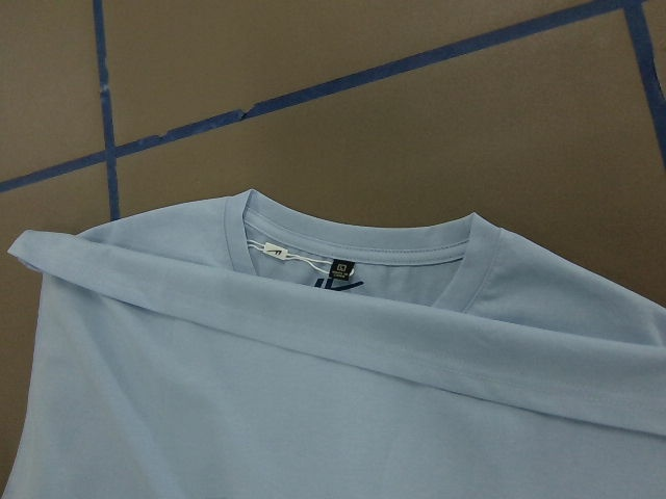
Question: Looking at this photo, is the surface at (485, 468) or the surface at (36, 370) farther from where the picture was taken?
Answer: the surface at (36, 370)

Question: Relative to the camera, is the surface at (249, 228) farther off than the surface at (456, 480)?
Answer: yes

Question: Quick one: depth of the surface at (426, 85)? In meters, please.
Answer: 0.323 m

Question: What distance separates the surface at (252, 303) from the camera? In meters, please.
Answer: 0.341 m

Question: I want to know how far the surface at (631, 32) is from the camera. In meters, please.
Answer: 0.287 m

Question: Let me check the distance from the surface at (249, 228) to the surface at (485, 468). In meters, please.
Answer: 0.220 m

Question: Measure how far the surface at (631, 32) and the surface at (252, 303) are from each other. In meters, please.
Answer: 0.295 m

